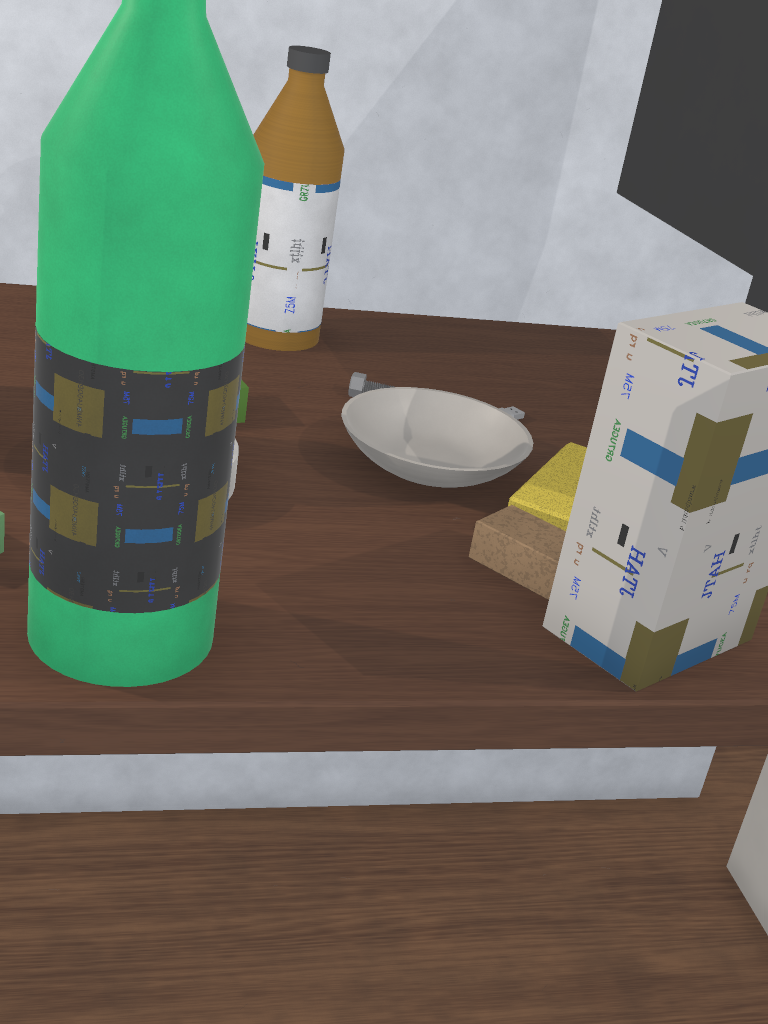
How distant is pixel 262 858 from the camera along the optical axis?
1.444 meters

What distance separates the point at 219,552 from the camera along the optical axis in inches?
23.21

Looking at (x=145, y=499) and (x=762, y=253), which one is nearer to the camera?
(x=145, y=499)

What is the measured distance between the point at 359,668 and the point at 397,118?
684 mm

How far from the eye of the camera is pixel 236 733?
0.592 metres

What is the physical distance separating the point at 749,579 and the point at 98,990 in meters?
0.866

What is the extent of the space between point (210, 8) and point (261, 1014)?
934mm

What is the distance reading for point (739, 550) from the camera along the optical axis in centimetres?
64.4

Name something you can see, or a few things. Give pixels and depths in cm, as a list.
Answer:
- bottle (295, 208): 92.8 cm
- box (519, 548): 71.1 cm

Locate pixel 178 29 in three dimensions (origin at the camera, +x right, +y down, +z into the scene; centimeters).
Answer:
(-7.6, -17.9, 47.6)

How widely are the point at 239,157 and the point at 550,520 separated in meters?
0.327

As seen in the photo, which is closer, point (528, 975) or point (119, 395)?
point (119, 395)

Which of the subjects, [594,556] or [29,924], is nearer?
[594,556]

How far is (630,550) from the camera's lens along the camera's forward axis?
0.625 metres

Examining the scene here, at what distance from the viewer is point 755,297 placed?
903 millimetres

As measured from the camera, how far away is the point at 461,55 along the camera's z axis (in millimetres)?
1139

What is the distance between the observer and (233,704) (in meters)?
0.585

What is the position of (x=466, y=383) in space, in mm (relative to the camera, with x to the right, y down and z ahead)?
(63, -98, 978)
